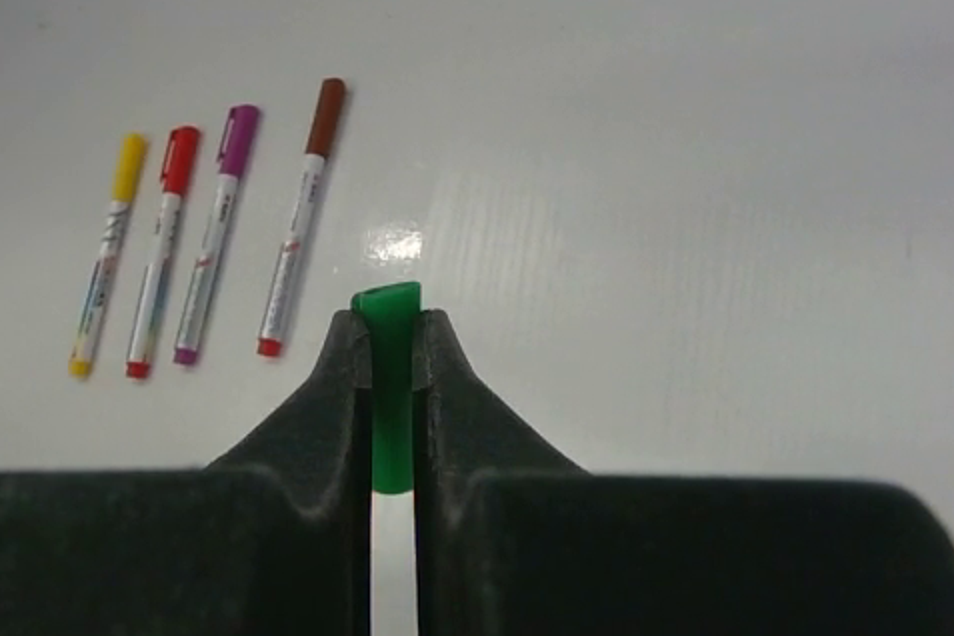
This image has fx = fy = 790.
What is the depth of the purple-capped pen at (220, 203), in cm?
41.3
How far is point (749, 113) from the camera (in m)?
0.297
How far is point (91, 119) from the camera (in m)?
0.498
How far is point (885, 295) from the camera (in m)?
0.255
